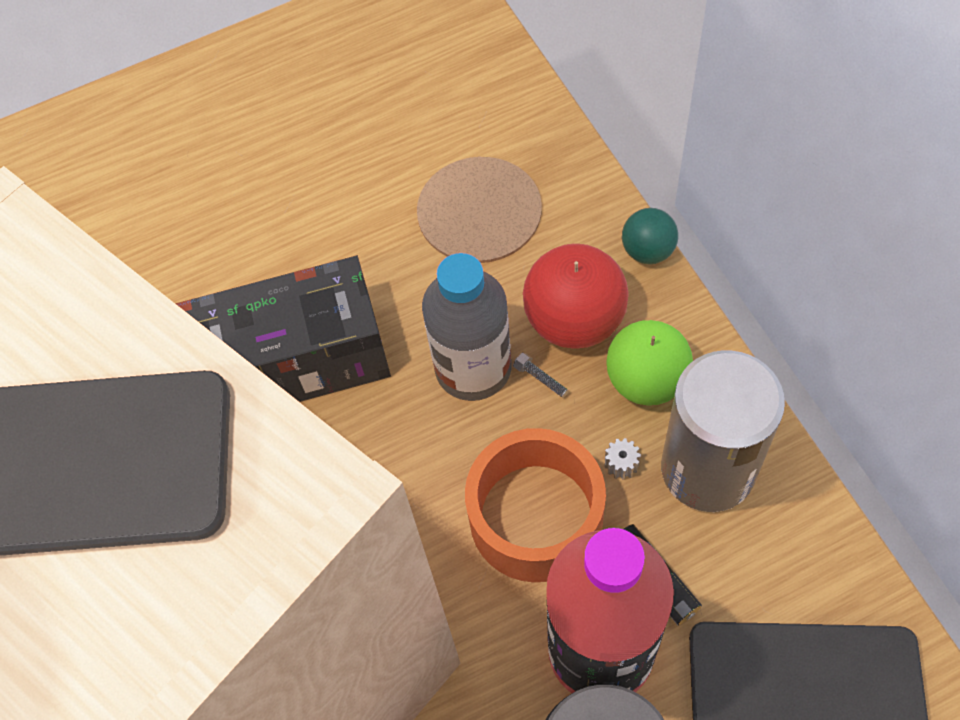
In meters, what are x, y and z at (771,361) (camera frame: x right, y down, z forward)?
(0.397, 0.002, 1.595)

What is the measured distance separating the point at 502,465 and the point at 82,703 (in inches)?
15.94

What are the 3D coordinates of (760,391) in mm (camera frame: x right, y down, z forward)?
(171, 19, 715)

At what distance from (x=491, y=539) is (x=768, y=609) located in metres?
0.191

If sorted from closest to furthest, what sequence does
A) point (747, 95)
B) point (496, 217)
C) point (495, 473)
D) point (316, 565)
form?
point (316, 565) < point (495, 473) < point (496, 217) < point (747, 95)

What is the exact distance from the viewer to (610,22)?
188.8cm

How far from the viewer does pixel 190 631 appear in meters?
0.457

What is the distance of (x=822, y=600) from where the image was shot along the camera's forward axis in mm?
776

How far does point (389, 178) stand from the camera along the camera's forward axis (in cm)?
95.4

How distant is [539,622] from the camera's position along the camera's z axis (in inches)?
30.74

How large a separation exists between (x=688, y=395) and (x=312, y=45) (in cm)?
50.8

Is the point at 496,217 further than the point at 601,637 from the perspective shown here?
Yes

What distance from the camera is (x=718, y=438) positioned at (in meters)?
0.703

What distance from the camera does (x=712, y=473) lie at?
29.26 inches

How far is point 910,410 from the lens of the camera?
1.330 m

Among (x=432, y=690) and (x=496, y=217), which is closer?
(x=432, y=690)

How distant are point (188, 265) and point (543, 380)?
0.300 metres
